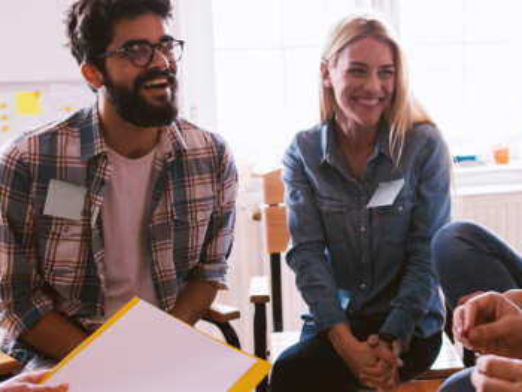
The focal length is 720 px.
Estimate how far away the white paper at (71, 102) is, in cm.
263.9
